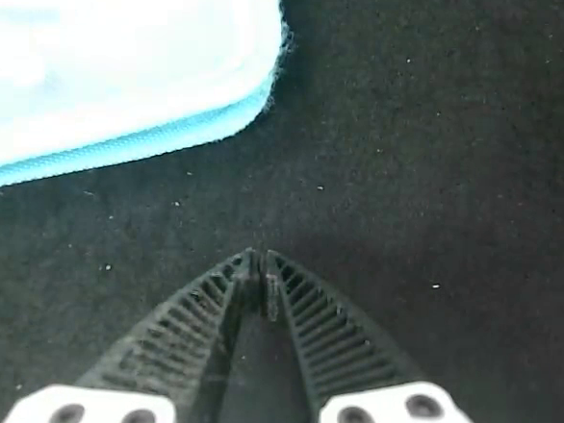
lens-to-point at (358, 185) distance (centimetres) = 14.1
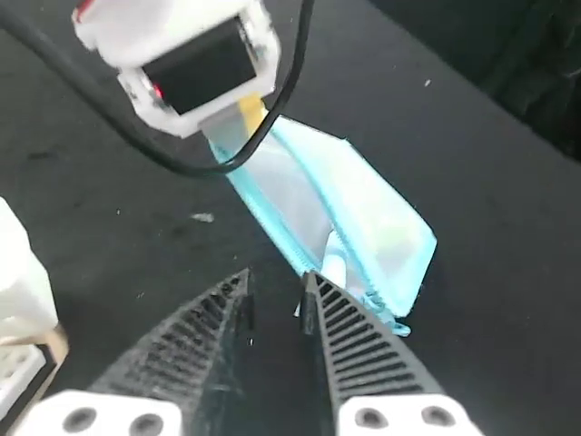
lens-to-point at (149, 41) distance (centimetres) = 12.6
